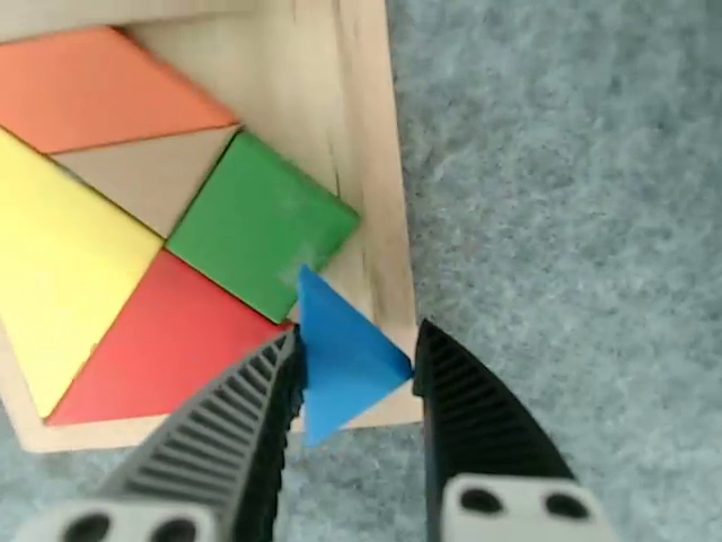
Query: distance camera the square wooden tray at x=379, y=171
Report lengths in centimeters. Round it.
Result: 12
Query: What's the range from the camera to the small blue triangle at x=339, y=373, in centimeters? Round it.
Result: 12
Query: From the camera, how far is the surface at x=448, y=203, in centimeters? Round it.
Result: 12
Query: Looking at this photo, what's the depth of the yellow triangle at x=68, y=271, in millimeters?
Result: 133
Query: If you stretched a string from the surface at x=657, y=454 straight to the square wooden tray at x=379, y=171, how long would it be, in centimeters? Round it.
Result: 12
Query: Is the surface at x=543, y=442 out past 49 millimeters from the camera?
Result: yep
